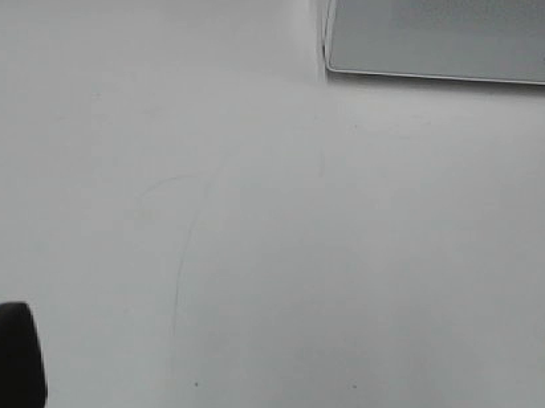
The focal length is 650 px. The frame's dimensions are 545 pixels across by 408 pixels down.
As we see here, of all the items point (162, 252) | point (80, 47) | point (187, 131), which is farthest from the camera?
point (80, 47)

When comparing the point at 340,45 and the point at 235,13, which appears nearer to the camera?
the point at 340,45

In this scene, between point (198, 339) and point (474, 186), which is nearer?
point (198, 339)

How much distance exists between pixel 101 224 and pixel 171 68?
6.56 inches

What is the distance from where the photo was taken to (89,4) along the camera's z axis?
601 mm

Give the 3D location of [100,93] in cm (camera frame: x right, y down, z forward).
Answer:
(-13.6, -8.8, 52.5)

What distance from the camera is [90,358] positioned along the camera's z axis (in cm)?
38.1

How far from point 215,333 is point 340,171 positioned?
154 mm

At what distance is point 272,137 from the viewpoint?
0.496m

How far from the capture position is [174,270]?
1.375 feet

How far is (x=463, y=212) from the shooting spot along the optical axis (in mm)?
450

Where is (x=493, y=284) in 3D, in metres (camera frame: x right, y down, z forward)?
(0.142, 0.051, 0.415)

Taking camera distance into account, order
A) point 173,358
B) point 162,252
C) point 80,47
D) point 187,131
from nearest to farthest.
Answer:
point 173,358 → point 162,252 → point 187,131 → point 80,47

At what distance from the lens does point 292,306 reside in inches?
15.92

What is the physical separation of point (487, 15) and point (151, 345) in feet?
1.097

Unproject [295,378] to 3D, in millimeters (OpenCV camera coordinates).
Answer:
(13, 99, 374)

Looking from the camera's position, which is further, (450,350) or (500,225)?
(500,225)

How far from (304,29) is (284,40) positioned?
0.079 ft

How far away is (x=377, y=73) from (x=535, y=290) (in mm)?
213

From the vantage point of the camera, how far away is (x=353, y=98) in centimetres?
52.3

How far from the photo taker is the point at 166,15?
0.592 m

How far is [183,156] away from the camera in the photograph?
48.2 cm

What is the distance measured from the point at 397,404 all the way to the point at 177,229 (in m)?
0.180
